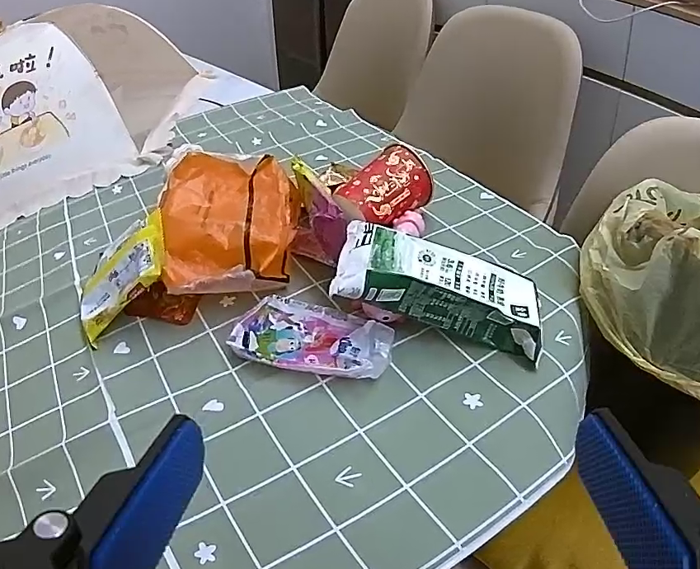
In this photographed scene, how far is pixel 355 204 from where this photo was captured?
0.446 metres

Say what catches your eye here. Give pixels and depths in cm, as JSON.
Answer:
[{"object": "colourful plastic wrapper", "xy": [310, 343], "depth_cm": 37.2}, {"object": "green-and-white milk carton", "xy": [441, 297], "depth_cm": 35.0}, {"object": "yellow snack packet", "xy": [120, 281], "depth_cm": 38.0}, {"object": "crumpled orange bag", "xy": [227, 223], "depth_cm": 39.7}, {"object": "red paper cup", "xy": [387, 183], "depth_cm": 45.8}]

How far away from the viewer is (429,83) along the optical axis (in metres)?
1.135

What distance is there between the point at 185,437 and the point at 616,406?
46.6cm

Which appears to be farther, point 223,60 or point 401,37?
point 223,60

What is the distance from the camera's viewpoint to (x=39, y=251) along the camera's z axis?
499 mm

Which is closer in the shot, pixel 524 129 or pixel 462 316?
pixel 462 316

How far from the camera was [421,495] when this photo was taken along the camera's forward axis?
281 mm

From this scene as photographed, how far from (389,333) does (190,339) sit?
0.518 feet

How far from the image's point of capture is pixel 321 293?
42.5 cm

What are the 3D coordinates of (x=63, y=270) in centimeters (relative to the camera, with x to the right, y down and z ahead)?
(-29.9, -1.4, 46.9)

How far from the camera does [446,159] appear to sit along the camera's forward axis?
1164 mm

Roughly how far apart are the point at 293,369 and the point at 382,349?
0.214 ft

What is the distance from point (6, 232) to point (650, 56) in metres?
1.177

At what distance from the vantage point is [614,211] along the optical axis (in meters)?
0.397

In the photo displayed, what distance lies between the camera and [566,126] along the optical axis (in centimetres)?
91.0

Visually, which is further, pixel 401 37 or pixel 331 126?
pixel 401 37

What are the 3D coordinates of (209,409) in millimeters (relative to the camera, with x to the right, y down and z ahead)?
(-99, 86, 335)
